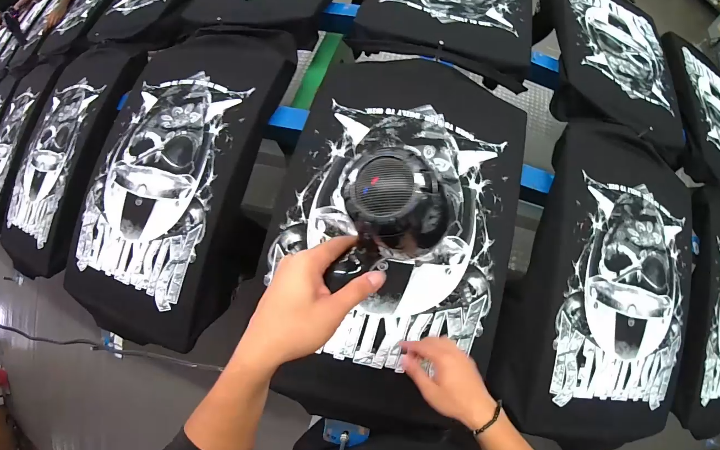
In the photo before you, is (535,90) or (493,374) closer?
(493,374)

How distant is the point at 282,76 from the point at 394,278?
18.55 inches

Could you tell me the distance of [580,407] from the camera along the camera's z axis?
45.8 cm

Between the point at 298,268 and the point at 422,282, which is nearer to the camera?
the point at 298,268

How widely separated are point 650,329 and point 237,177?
887 millimetres

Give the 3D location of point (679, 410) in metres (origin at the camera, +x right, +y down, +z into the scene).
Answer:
(0.766, 0.445, 0.448)

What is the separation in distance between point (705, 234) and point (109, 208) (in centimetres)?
146.5

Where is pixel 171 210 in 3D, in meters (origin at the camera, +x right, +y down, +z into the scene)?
(-0.361, -0.034, 0.573)

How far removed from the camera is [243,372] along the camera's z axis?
9.83 inches

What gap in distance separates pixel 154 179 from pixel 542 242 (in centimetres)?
77.2

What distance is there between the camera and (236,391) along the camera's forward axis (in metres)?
0.250

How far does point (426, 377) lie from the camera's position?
0.383 metres

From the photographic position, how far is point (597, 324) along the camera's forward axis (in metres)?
0.491

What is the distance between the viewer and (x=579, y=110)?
62.5cm

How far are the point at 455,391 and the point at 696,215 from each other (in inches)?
34.19

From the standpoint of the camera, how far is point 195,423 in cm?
26.3

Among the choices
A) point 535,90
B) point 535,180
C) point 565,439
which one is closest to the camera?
point 565,439

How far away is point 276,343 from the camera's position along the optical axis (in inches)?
9.70

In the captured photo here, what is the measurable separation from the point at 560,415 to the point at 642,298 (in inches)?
11.56

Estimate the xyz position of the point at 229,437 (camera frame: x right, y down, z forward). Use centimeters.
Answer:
(-13.3, 19.6, 25.9)

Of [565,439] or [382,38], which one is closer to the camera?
[565,439]

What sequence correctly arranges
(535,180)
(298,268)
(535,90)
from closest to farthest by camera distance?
(298,268) < (535,180) < (535,90)

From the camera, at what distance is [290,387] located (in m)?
0.508
